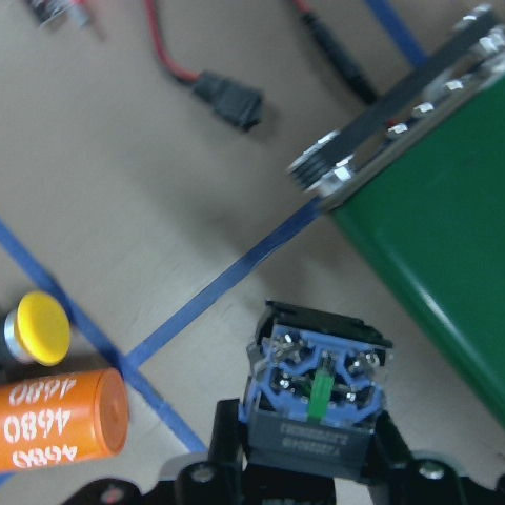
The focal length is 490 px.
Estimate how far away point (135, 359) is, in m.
0.292
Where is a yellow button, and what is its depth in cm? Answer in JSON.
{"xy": [42, 323], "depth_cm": 25.8}
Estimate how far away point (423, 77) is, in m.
0.217
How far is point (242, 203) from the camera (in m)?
0.279
